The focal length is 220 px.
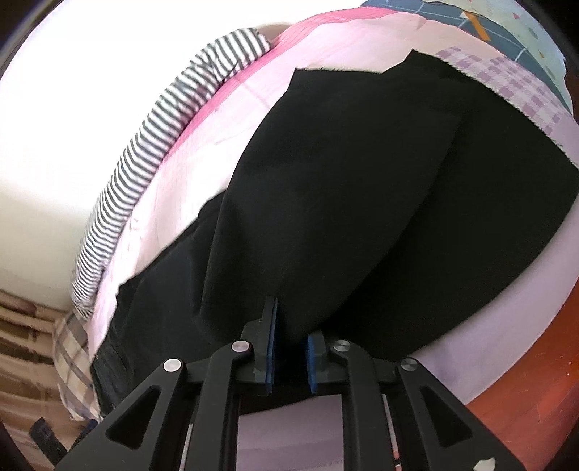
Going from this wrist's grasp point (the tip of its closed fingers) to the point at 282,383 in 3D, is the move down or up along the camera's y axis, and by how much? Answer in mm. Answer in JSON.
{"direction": "down", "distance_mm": 46}

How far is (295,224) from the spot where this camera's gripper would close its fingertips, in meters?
0.049

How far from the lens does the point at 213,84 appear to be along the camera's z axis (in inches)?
13.72

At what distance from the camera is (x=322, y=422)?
0.326 feet

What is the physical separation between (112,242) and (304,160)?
0.544m

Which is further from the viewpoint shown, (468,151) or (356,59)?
(356,59)

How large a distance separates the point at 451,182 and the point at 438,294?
62mm

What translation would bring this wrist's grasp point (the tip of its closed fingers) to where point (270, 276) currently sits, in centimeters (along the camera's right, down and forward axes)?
(-1.2, -1.7, 0.5)

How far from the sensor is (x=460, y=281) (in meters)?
0.083

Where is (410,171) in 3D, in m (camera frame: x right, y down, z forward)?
(0.070, -0.042, 0.108)

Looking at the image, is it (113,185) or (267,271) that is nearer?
(267,271)

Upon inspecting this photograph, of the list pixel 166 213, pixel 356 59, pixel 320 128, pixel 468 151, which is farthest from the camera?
pixel 166 213

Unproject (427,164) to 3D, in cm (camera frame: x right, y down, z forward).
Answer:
(8.1, -4.7, 10.5)

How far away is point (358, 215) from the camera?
117 mm

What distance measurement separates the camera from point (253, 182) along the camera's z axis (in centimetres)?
16.4

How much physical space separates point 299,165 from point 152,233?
277 millimetres

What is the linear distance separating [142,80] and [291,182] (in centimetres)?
53.1

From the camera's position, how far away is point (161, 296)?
216 millimetres

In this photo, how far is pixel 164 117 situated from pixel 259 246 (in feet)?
1.296

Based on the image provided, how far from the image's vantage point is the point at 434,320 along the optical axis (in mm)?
86

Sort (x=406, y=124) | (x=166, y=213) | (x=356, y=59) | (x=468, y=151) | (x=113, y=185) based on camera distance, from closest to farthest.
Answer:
(x=468, y=151) < (x=406, y=124) < (x=356, y=59) < (x=166, y=213) < (x=113, y=185)

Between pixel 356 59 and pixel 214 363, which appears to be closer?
pixel 214 363

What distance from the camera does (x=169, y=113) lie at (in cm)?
33.9

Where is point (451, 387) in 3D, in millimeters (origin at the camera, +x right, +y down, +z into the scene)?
(82, 71, 71)

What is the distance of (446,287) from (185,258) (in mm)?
213

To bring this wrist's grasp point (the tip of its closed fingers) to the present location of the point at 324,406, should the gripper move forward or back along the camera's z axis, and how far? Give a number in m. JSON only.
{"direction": "back", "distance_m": 0.026}

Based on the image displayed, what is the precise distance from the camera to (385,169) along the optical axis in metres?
0.116
